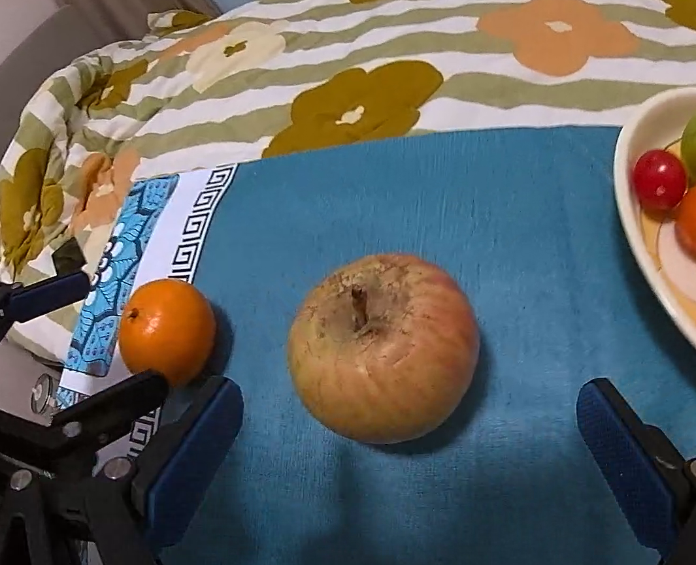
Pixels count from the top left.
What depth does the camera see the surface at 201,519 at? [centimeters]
approximately 18 centimeters
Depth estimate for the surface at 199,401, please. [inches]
approximately 4 inches
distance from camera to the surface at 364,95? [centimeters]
approximately 59 centimeters
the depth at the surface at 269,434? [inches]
approximately 7 inches
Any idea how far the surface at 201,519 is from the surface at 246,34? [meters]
approximately 1.01 meters
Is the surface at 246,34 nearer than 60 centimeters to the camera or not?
no
